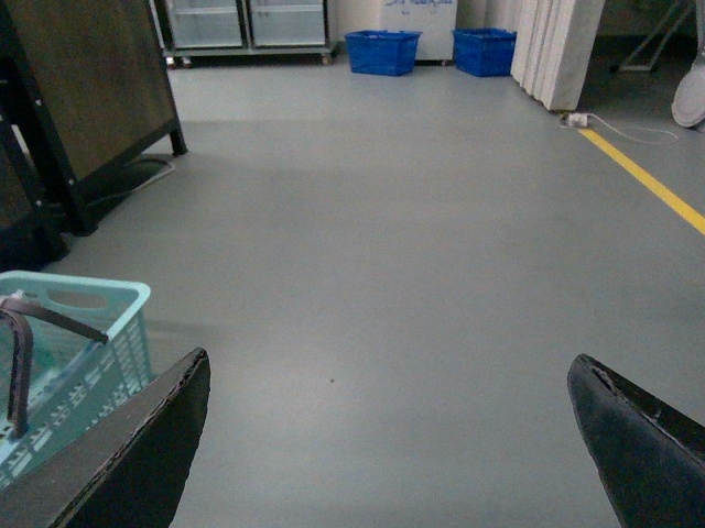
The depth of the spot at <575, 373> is 9.7cm.
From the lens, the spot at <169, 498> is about 8.2cm away.
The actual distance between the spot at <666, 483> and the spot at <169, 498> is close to 8.8cm.
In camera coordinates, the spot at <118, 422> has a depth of 7.3cm.
